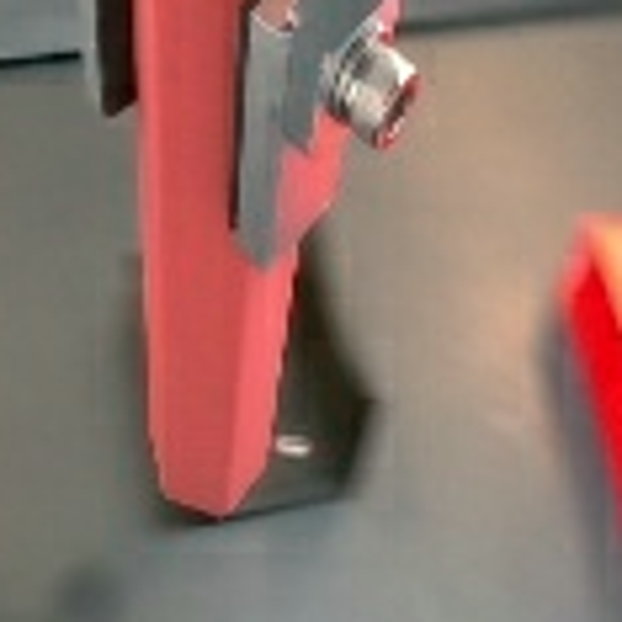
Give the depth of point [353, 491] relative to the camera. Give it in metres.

0.473 meters

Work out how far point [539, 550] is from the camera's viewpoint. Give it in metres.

0.478 meters

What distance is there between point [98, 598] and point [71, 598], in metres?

0.014 meters

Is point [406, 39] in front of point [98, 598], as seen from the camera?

no

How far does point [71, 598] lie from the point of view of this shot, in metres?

0.416 meters

